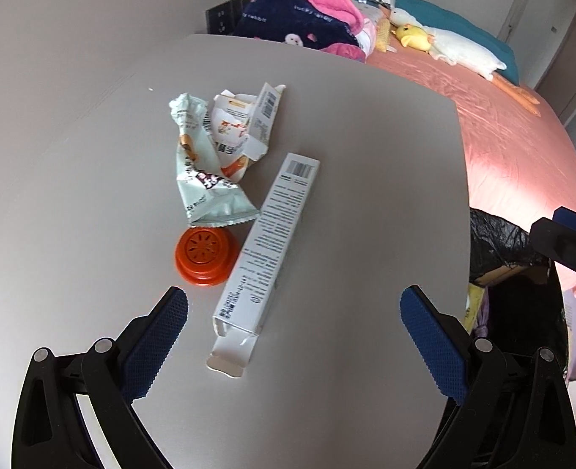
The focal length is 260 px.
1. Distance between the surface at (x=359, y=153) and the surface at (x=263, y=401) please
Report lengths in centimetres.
23.5 cm.
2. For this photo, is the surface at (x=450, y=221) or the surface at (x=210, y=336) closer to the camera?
The surface at (x=210, y=336).
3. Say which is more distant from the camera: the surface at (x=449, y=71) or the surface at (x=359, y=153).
The surface at (x=449, y=71).
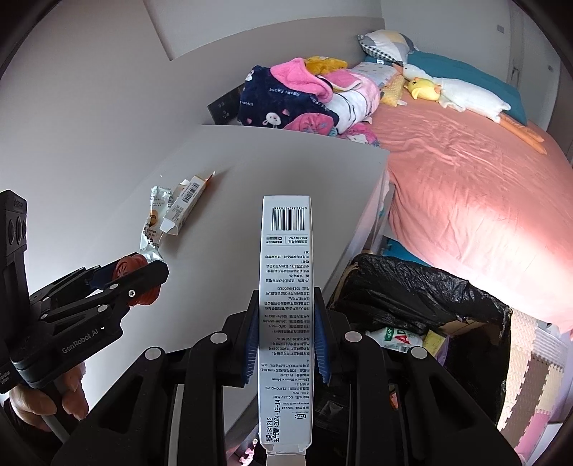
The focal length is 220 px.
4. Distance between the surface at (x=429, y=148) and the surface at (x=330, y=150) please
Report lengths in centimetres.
64.2 cm.
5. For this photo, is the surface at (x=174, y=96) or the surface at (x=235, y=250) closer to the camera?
The surface at (x=235, y=250).
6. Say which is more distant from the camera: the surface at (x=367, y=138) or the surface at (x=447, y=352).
The surface at (x=367, y=138).
